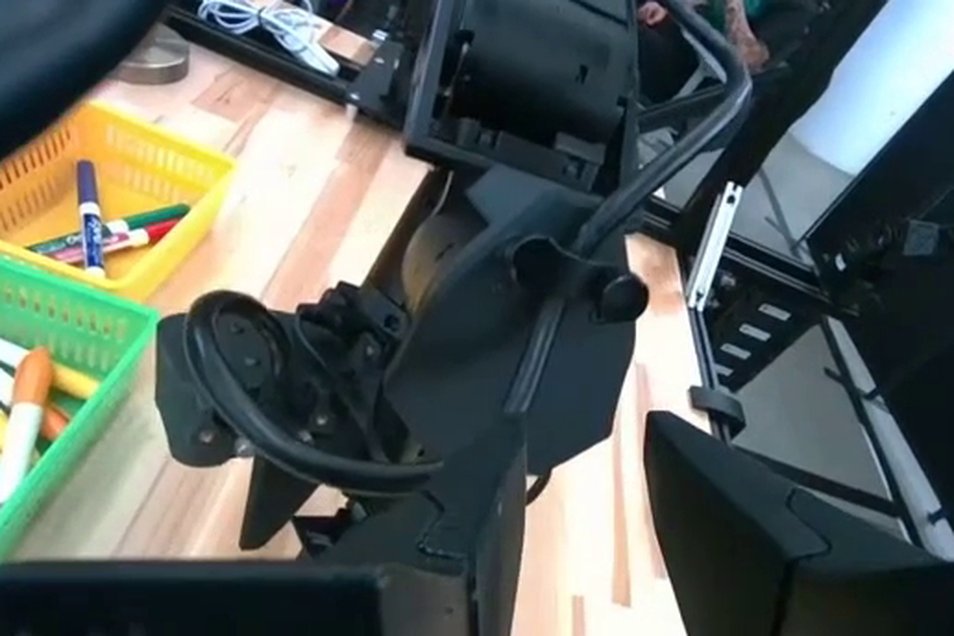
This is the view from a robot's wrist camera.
fingertip distance (the green tray at pixel <8, 298>) = 0.363 meters
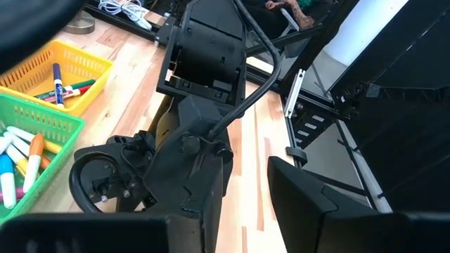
fingertip distance (the yellow tray at pixel <27, 81>) = 0.441 meters
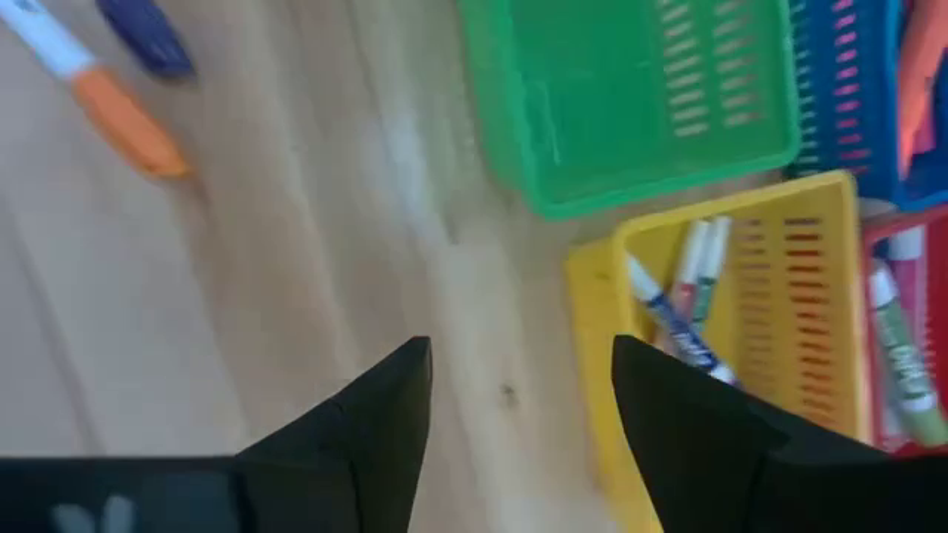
fingertip distance (the green tray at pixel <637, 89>) = 0.157 meters
